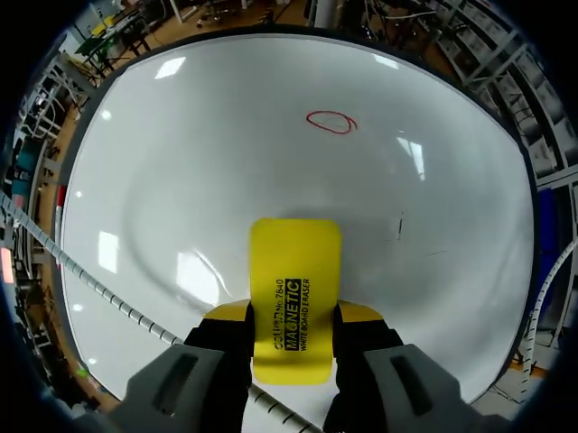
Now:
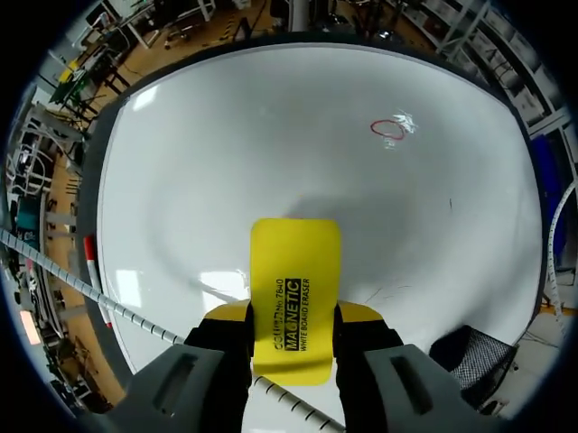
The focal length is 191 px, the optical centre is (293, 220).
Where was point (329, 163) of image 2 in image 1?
[239, 149]
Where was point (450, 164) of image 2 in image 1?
[413, 177]
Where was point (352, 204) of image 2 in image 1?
[249, 196]
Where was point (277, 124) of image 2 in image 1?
[210, 106]
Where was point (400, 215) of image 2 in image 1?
hidden
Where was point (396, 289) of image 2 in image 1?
hidden
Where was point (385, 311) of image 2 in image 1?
hidden
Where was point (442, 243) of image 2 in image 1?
[373, 275]
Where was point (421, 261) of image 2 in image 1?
hidden
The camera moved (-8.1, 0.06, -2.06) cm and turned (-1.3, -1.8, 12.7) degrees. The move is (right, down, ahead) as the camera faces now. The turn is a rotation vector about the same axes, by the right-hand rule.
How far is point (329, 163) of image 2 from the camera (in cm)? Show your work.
Same point in image 1: (239, 149)
Lens distortion: too large to triangulate
Estimated depth ≈ 15.9 cm
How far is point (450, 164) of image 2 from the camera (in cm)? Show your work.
Same point in image 1: (413, 177)
Lens distortion: too large to triangulate
Estimated depth ≈ 15.6 cm
